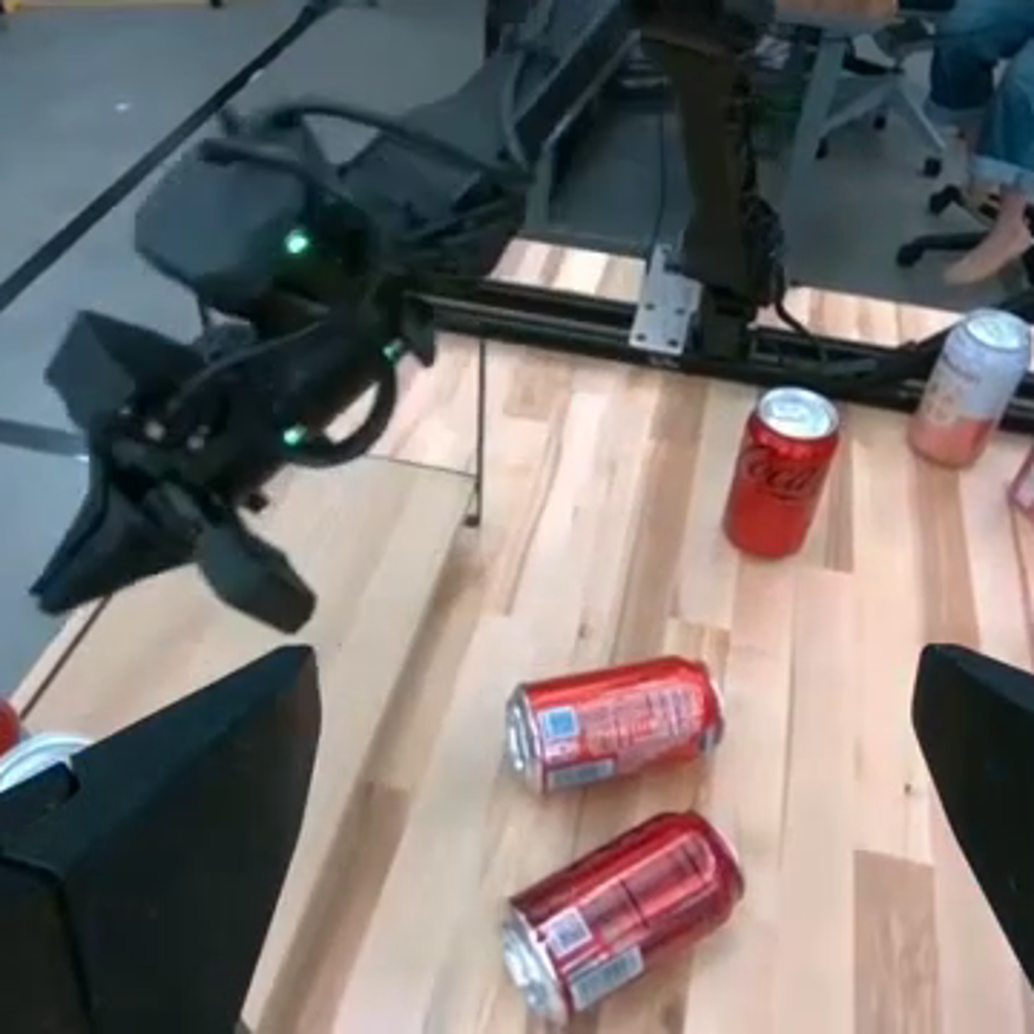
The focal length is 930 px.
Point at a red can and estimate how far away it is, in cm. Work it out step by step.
Location: (604, 722)
Edge pixels: (506, 743), (718, 703)
Size in the image = √((718 - 506)² + (743 - 703)²) = 216 px
Actual size ≈ 12.7 cm
Depth = focal length × actual size / size in the image = 930 × 12.7 / 216 = 54.7 cm
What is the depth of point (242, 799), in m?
0.084
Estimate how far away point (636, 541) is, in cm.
72.2
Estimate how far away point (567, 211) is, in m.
2.457
